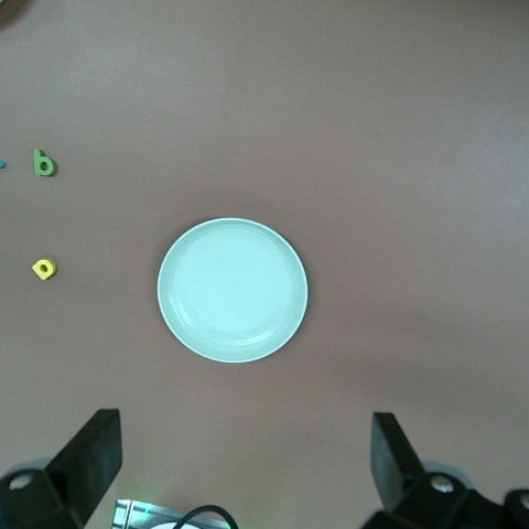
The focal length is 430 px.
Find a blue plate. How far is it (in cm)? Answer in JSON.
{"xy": [233, 281], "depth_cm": 58.0}
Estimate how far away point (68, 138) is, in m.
0.55
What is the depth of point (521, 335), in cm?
59.5
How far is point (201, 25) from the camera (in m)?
0.52
